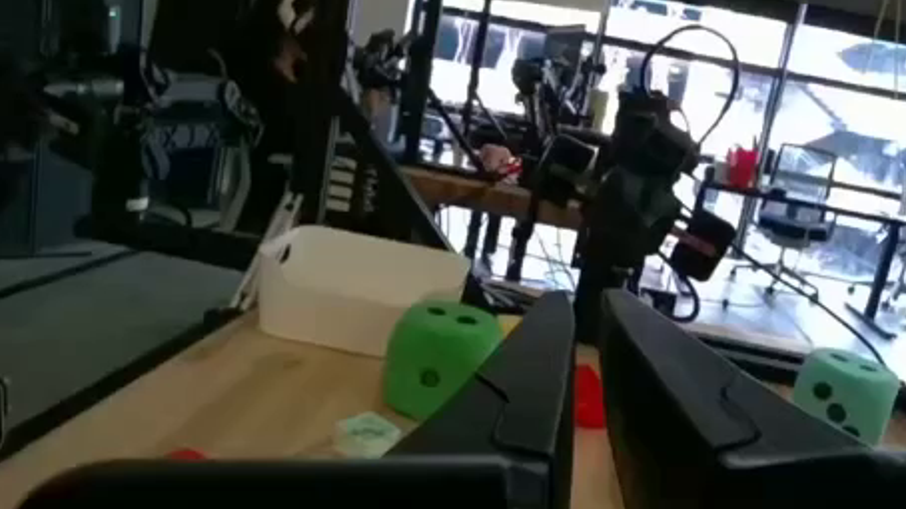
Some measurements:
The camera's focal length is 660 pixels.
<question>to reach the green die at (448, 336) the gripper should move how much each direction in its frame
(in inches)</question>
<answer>3.2 inches left, 8.3 inches down and 13.8 inches forward from the fingertips.</answer>
